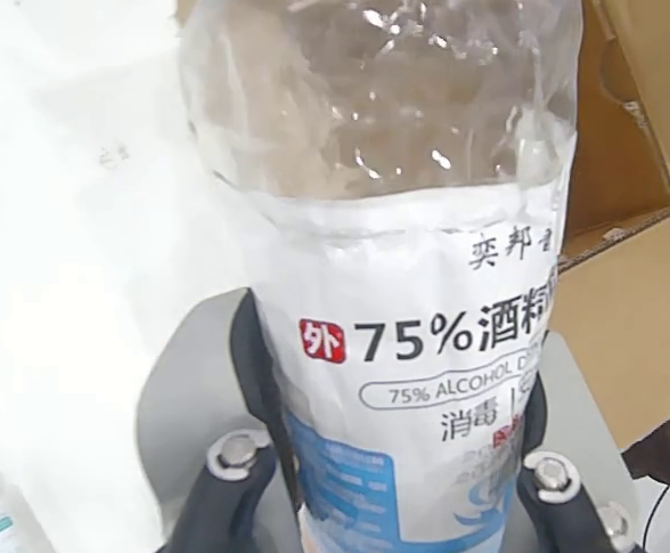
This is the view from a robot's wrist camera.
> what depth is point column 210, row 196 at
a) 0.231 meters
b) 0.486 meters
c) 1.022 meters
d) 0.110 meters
b) 0.486 meters
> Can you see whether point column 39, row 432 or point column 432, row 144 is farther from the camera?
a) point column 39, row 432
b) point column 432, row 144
a) point column 39, row 432
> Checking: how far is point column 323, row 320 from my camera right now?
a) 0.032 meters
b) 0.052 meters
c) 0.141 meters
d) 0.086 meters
d) 0.086 meters
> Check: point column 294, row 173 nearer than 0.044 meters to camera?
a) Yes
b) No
b) No
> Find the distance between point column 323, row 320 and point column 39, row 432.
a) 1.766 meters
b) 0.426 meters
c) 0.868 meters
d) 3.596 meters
b) 0.426 meters
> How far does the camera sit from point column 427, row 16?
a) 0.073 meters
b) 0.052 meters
a) 0.073 meters
